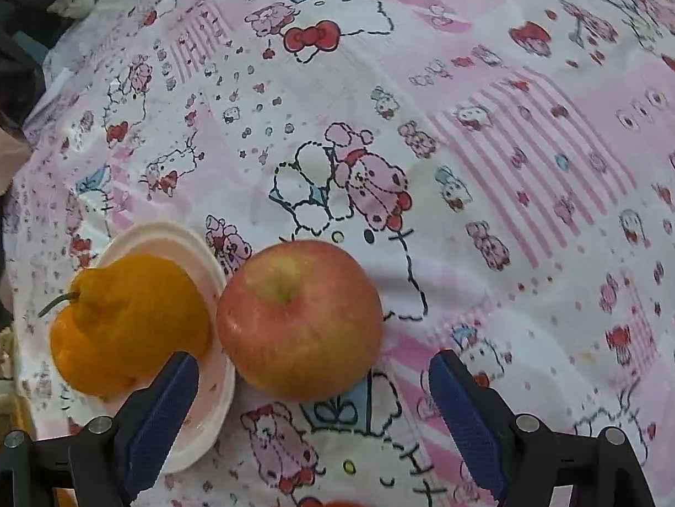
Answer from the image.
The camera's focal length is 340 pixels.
Prompt: Would you mind estimating how wide the apple is, in centimeters? A rough figure will do. Say it as you would aloud.
Response: seven centimetres

Prompt: Tell me how far into the scene the pink cartoon-print sheet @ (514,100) sits, measured from the camera. Give it in centimeters. A rough figure will do. Say it as you would aloud.
Response: sixteen centimetres

